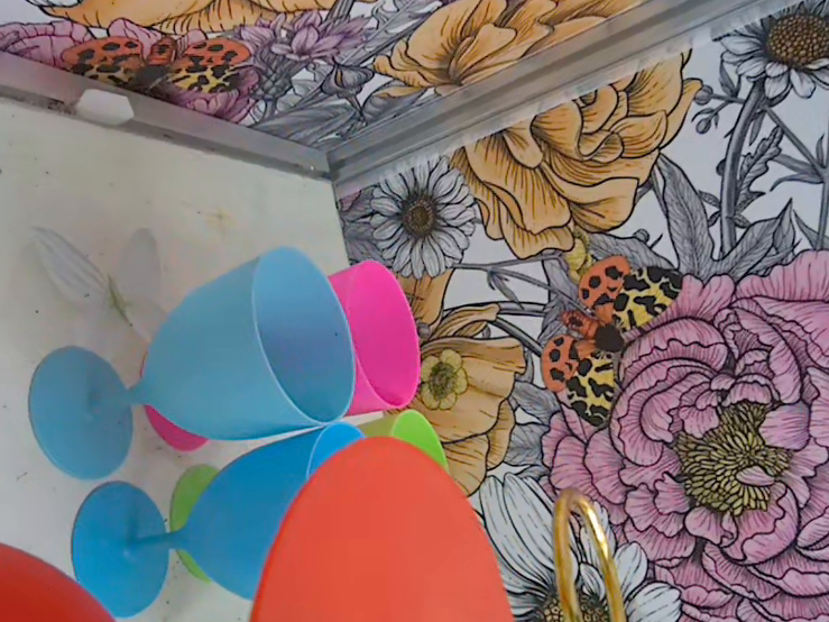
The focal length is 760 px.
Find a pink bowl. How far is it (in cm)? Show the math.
Location: (379, 317)
Edge pixels: (368, 262), (388, 410)
Apparent size = √((388 - 368)² + (410 - 262)²) = 149 px
Actual size ≈ 8.4 cm
Distance from the camera = focal length × actual size / apparent size = 760 × 8.4 / 149 = 42.8 cm
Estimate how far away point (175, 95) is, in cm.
61.0
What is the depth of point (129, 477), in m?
0.474
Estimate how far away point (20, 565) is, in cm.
15.8
